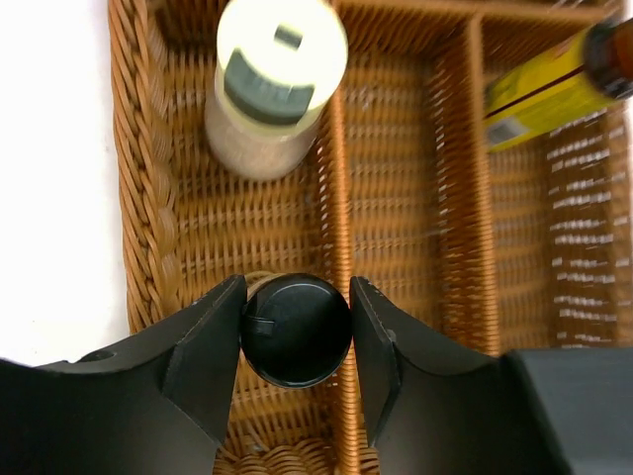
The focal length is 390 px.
The distance from the camera to point 199,421 is 88 millimetres.
Seen from the camera, point 521,158 lies at a depth of 280 millimetres.
Point 493,40 and point 330,169 differ in depth, and the closer of them is point 330,169.
